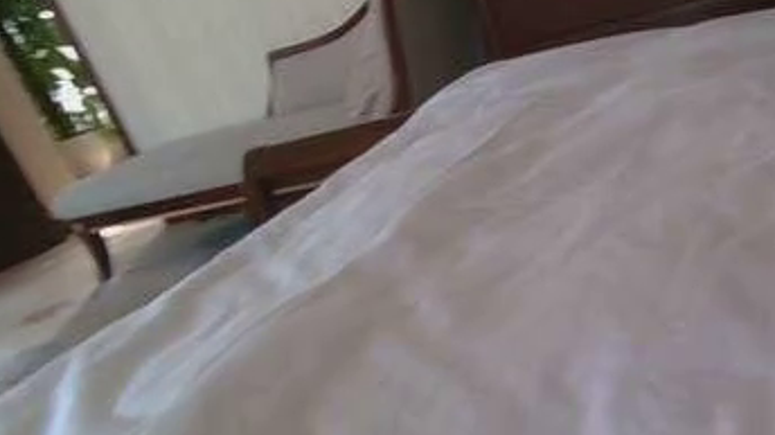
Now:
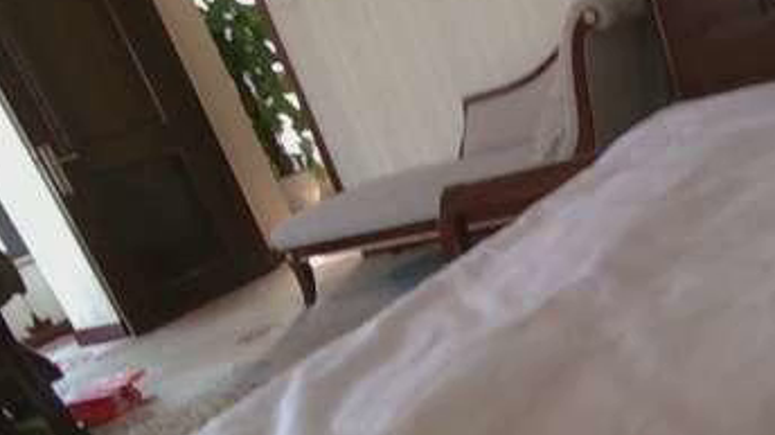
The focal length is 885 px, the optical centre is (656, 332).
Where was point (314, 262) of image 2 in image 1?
[107, 232]
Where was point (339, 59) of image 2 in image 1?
[121, 8]
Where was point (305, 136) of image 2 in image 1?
[88, 93]
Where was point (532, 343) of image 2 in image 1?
[327, 313]
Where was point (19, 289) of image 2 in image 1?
out of view
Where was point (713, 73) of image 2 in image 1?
[531, 28]
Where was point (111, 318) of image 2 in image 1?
out of view
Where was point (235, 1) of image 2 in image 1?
out of view
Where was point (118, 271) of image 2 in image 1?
out of view
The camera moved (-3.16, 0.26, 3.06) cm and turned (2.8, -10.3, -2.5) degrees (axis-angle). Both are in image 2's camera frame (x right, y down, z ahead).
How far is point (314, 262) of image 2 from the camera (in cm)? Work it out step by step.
Same point in image 1: (107, 232)
Lens distortion: small
With the camera's turn undone = (107, 232) rotated by (-2.8, 10.3, 2.5) degrees = (312, 264)
Shift in x = 312 - 314 = -2 px, too small to triangulate
Depth by eye: about 464.3 cm
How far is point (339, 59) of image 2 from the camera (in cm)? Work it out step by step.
Same point in image 1: (121, 8)
Lens distortion: small
With the camera's turn undone = (121, 8) rotated by (-2.8, 10.3, 2.5) degrees = (337, 63)
Shift in y = 63 - 59 = 4 px, too small to triangulate
Depth by eye: about 421.6 cm
